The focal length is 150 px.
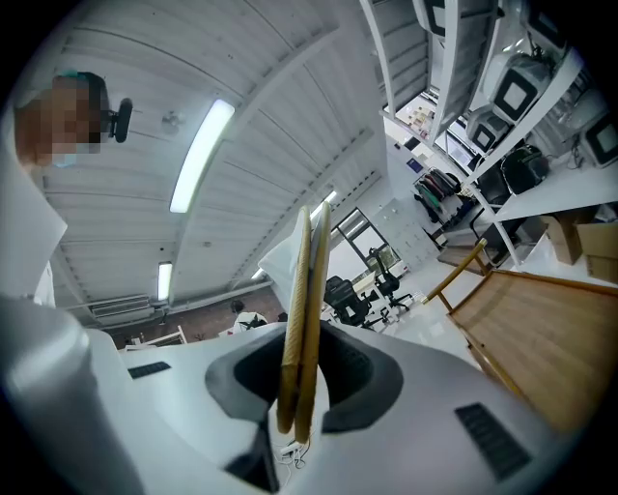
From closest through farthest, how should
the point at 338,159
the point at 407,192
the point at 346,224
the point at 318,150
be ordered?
the point at 318,150, the point at 338,159, the point at 407,192, the point at 346,224

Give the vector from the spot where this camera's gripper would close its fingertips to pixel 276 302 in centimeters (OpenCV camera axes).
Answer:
(-117.6, 184.4, 522.6)

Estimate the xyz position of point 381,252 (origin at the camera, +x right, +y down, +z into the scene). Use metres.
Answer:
(2.192, 0.018, 4.051)

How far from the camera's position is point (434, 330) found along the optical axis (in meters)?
1.221

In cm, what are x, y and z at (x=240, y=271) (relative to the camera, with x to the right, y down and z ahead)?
(-200.3, 56.8, 413.9)

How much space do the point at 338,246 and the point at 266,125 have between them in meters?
3.900

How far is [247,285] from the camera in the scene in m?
4.712

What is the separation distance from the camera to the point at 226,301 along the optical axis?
14.358 feet

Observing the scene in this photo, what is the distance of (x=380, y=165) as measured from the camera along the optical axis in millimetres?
3432

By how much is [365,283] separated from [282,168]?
2267 mm

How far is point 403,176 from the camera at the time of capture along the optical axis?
3.462m

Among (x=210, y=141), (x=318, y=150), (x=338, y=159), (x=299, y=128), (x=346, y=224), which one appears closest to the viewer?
(x=210, y=141)

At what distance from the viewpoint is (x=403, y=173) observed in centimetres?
345.8

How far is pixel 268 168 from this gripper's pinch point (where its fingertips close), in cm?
236.4

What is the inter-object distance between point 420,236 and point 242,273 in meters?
4.941

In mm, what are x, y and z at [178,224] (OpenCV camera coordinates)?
(-1896, -402, 1709)

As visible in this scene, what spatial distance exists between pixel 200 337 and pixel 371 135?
238.38 inches

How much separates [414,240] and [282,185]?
10.942ft

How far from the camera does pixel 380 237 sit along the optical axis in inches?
161.77

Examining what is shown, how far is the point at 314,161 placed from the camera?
237.3 cm

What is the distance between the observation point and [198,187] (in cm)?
137.0

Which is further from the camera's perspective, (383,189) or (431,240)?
(383,189)

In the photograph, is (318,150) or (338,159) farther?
(338,159)

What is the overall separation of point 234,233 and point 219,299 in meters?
2.586

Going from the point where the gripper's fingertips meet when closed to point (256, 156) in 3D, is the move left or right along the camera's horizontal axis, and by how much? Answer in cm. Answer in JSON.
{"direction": "left", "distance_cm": 68.0}

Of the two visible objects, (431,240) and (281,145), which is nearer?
(281,145)

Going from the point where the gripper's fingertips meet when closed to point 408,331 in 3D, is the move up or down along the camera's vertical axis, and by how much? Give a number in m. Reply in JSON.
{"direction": "down", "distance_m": 0.979}
